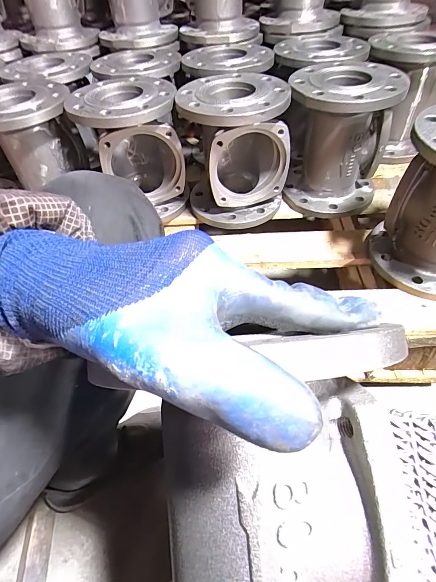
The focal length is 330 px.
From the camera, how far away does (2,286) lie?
0.153m

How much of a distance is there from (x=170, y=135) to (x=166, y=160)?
103mm

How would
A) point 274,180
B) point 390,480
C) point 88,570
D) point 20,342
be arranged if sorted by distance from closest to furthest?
point 20,342 < point 390,480 < point 88,570 < point 274,180

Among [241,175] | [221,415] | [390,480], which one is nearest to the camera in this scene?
[221,415]

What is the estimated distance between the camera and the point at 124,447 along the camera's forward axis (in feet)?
1.689

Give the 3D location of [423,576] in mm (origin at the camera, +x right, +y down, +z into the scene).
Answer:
(185, 256, 300)

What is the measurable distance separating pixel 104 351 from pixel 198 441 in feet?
0.281

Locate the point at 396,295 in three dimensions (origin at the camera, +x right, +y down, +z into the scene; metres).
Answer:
(0.283, 0.008, 0.529)

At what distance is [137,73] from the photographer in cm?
66.0

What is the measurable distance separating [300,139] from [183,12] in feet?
1.665

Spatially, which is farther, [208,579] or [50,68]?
[50,68]

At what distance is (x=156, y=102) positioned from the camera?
55.8 centimetres

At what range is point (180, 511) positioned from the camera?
0.608 ft

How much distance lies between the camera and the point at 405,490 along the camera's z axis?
0.343 m

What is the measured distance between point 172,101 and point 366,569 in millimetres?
633

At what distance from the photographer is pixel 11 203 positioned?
0.161 m

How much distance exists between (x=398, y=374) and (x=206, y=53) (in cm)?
74.5

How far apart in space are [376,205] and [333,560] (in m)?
0.659

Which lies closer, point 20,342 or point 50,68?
point 20,342

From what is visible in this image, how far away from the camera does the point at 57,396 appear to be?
0.255 meters

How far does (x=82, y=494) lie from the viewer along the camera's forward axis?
0.483 metres

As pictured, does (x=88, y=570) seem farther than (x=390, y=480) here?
Yes

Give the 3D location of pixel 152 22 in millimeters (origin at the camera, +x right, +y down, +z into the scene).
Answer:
(-152, -627, 779)
